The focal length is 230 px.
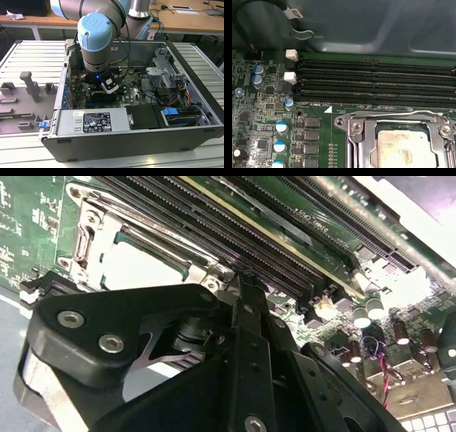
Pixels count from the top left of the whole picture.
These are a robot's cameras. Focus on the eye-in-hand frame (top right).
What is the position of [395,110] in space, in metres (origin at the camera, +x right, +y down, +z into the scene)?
(0.041, 0.022, 0.190)

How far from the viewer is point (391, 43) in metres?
0.20

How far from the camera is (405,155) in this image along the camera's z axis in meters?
0.17

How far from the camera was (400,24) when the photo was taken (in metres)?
0.18

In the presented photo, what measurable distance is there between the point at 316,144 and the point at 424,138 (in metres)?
0.08

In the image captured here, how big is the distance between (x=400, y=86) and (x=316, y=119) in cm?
7.7

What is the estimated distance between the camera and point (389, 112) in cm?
18.9

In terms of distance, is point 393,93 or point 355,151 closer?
point 355,151

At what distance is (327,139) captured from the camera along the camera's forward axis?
17.3 cm

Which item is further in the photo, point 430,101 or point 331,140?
point 430,101

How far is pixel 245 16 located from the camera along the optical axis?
163mm

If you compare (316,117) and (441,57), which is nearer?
(316,117)

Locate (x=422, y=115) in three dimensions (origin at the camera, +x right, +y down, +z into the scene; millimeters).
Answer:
(63, 26, 190)

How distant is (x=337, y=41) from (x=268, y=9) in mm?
64

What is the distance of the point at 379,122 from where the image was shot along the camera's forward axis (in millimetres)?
180

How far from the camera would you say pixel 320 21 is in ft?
0.58

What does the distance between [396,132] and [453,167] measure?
4.8 centimetres
